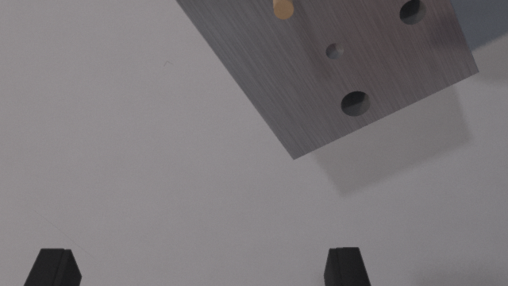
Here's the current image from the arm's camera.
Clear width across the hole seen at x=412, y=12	0.4 inches
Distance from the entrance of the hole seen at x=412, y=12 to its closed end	0.6 inches
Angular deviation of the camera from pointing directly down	37 degrees
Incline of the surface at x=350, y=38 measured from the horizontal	0 degrees
